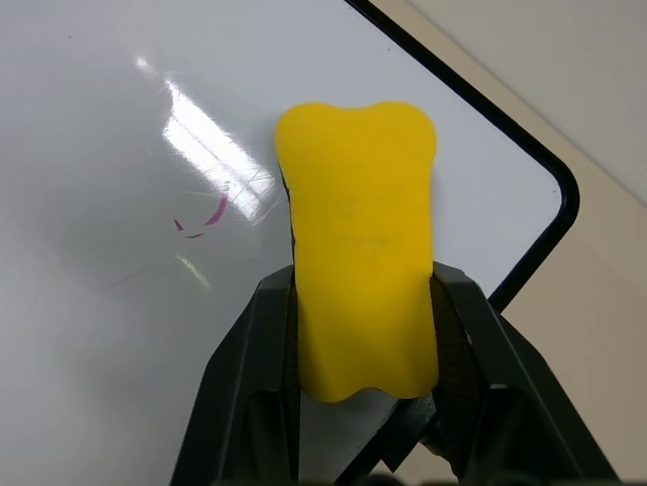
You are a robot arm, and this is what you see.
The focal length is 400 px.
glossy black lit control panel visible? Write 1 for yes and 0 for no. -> 0
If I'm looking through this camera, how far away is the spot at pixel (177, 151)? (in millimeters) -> 116 millimetres
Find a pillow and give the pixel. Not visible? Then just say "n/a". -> n/a
